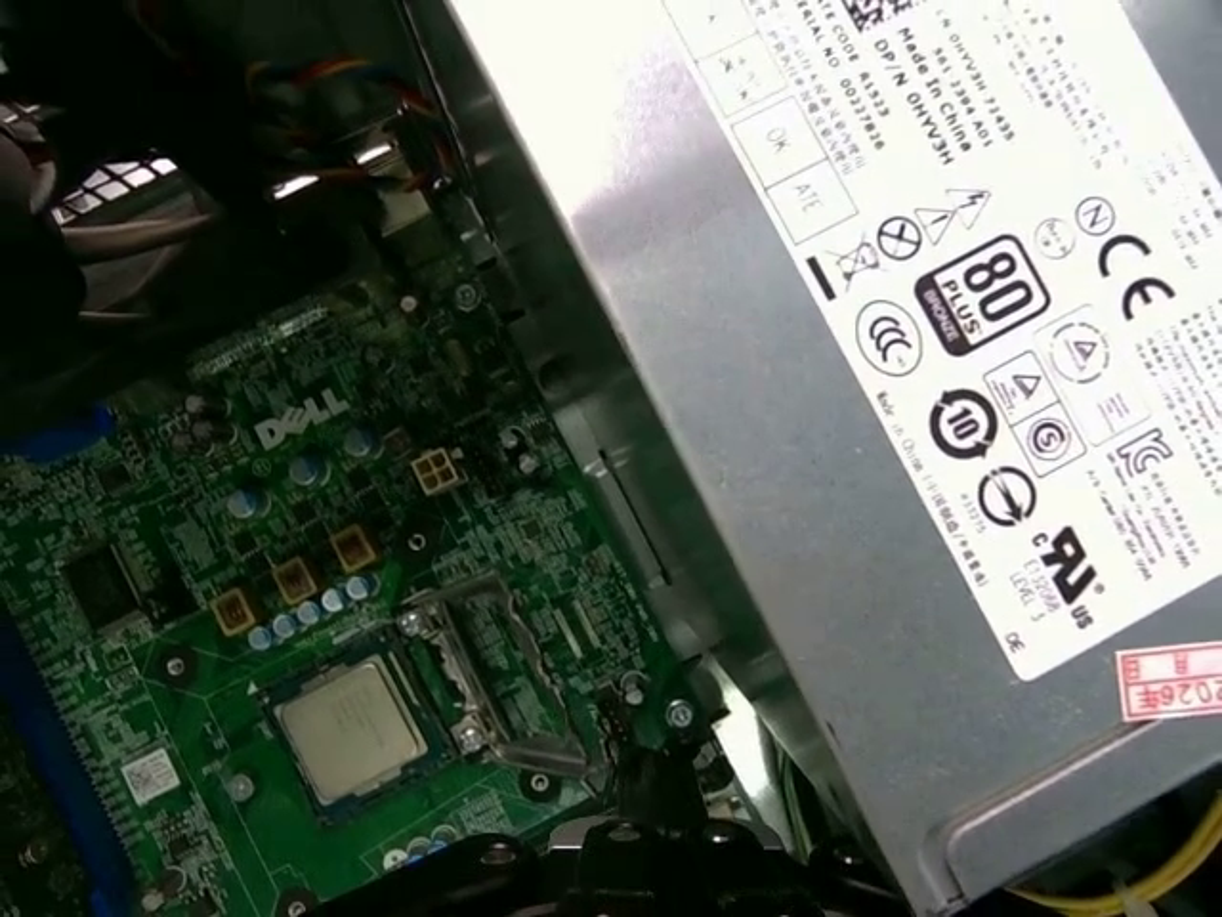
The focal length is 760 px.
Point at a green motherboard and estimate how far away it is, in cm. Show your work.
Position in the image: (329, 612)
Edges: (74, 743), (585, 483)
Size in pixels = √((585 - 74)² + (743 - 483)²) = 573 px
Actual size ≈ 15.9 cm
Depth = focal length · actual size / size in pixels = 760 · 15.9 / 573 = 21.1 cm
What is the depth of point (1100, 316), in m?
0.07
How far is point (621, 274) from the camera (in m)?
0.07
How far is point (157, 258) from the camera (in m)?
0.15
